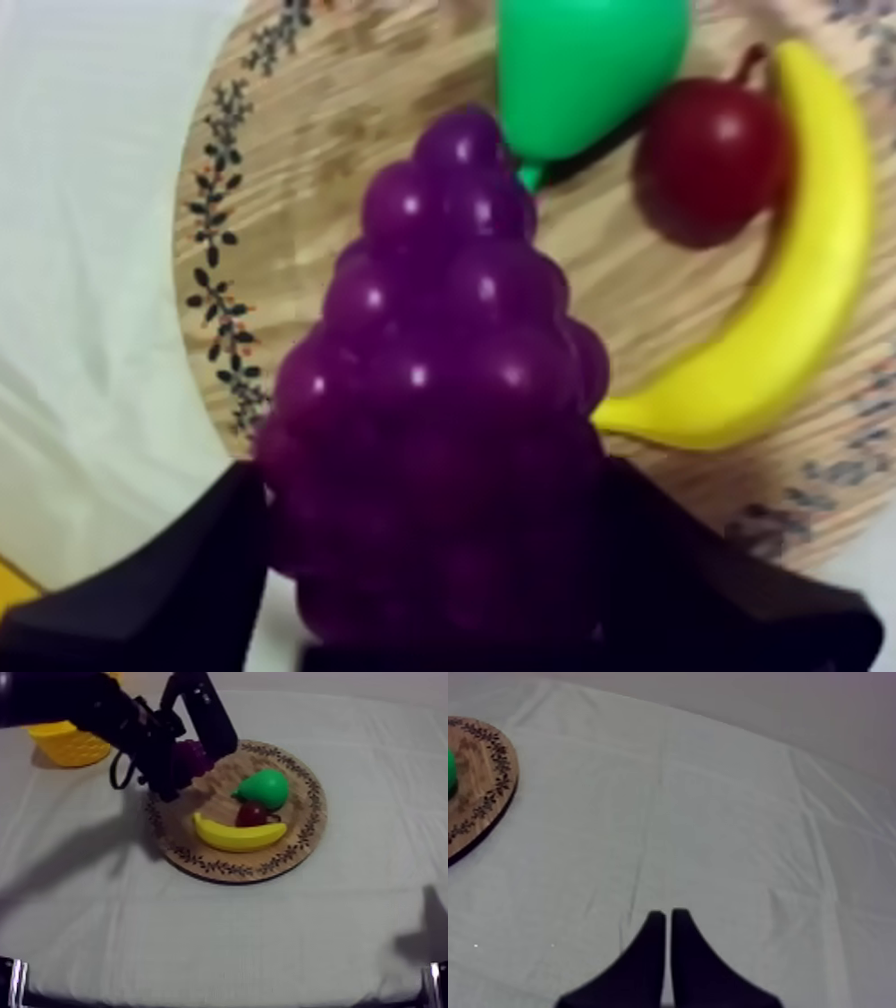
In this image, the depth of the grapes near <434, 428> is roughly 11 cm.
The direct distance between the grapes near <434, 428> and point <199, 333> works out to 20 cm.
The distance from the camera to point <199, 333> is 28 cm.
